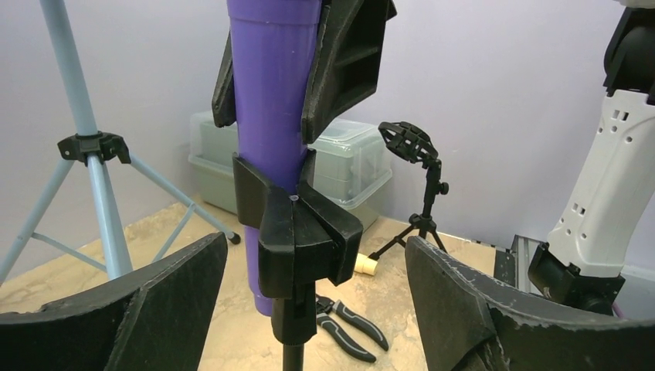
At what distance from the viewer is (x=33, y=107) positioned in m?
0.52

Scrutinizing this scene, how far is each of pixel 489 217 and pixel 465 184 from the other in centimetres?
9.1

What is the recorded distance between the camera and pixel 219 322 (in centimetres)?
47.5

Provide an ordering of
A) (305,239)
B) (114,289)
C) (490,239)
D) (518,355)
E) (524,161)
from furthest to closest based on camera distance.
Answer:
(490,239) > (524,161) > (305,239) > (114,289) > (518,355)

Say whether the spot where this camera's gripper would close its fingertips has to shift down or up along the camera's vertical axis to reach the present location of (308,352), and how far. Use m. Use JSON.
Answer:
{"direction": "down", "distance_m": 0.194}

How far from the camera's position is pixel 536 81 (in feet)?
1.96

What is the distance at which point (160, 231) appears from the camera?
68.5cm

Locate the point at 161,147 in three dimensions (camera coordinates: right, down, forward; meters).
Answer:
(-0.371, -0.087, 0.724)

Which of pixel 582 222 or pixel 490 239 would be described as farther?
pixel 490 239

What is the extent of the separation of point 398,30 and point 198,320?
0.69 meters

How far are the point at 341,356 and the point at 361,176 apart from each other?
0.30m

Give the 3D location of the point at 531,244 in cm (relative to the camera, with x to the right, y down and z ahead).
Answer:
(41.6, 12.0, 69.1)

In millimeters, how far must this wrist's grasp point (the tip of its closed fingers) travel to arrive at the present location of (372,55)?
109

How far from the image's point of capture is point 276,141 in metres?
0.15

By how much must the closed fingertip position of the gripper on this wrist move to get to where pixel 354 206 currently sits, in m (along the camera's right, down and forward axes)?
(0.047, 0.010, 0.438)

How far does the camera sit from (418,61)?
2.218 ft

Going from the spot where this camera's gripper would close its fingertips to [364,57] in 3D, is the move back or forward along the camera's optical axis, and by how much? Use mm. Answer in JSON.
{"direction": "forward", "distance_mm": 34}

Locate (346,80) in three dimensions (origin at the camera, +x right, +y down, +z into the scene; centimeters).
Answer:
(0.8, -5.6, 17.6)

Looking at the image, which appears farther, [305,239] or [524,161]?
[524,161]

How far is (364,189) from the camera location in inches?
24.77

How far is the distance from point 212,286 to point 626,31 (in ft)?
1.40

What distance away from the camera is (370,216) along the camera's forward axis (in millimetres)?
704

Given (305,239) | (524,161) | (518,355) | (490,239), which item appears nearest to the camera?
(518,355)

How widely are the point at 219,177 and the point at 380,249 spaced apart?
1.221ft

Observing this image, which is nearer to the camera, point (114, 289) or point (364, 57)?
point (114, 289)

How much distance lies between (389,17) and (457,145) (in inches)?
22.33

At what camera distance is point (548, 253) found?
16.17 inches
